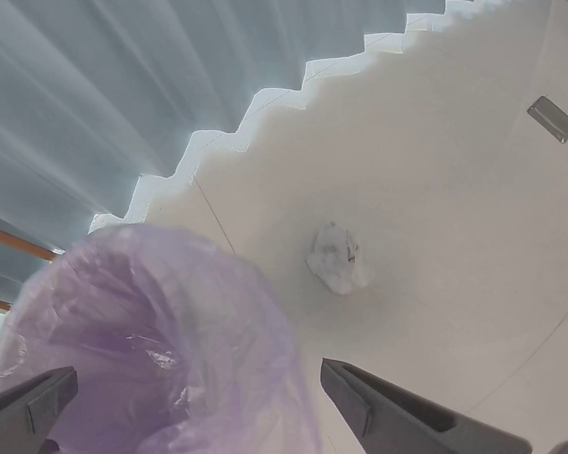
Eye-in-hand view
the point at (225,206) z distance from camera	23.5 inches.
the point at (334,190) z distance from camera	21.8 inches.
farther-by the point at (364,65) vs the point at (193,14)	11.5 inches.
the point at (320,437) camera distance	14.1 inches.
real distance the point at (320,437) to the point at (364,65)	34.0 inches.
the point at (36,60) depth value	11.4 inches.
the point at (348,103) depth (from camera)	25.7 inches.
